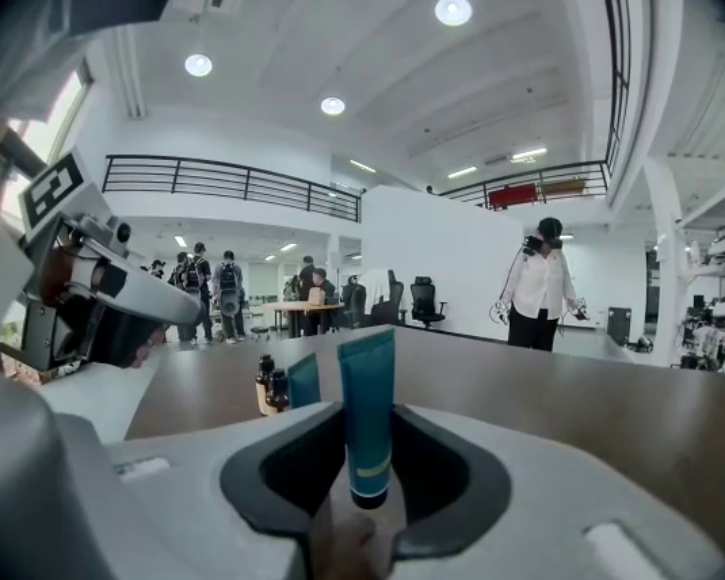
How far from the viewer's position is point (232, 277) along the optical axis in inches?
123.35

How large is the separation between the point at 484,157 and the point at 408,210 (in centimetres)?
502.4

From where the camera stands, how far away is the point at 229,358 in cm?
42.3

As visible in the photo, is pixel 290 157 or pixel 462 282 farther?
pixel 290 157

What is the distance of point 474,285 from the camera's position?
325.7 cm

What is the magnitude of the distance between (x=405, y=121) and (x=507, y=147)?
11.753ft

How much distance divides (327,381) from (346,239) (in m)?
5.429

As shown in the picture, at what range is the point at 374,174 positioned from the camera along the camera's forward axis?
6900 millimetres

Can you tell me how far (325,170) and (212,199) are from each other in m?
3.049

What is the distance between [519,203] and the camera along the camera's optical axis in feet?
12.925

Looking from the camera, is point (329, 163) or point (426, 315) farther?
point (329, 163)

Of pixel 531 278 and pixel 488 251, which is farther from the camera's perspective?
pixel 488 251

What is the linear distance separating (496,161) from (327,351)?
864.9 centimetres

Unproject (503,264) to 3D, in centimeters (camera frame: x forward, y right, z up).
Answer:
(292.3, 228.5, 43.5)

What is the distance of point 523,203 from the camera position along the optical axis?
12.551 feet

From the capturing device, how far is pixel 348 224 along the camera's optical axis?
525.0cm

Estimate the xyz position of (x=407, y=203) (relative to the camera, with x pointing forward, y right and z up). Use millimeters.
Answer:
(4234, 957, 1879)

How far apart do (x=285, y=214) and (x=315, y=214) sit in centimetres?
72.1

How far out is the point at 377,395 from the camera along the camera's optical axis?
0.309 feet

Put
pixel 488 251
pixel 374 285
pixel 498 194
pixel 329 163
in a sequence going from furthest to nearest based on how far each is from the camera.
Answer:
pixel 329 163, pixel 498 194, pixel 488 251, pixel 374 285

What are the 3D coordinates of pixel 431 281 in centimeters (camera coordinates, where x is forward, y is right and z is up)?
(383.2, 133.4, 17.8)

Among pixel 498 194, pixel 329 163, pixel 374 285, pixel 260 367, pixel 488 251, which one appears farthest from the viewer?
pixel 329 163

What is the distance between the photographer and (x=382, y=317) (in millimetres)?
2309
